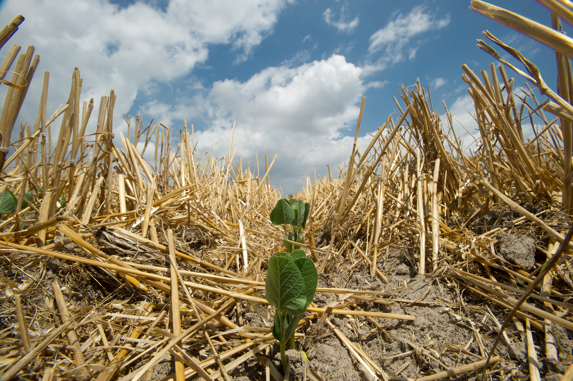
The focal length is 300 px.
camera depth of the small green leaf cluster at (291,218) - 31.1 cm.
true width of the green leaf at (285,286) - 3.0 cm.
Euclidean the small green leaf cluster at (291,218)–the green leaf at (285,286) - 14.5 cm.
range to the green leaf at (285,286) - 16.8 cm.
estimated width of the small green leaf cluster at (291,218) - 4.1 cm.
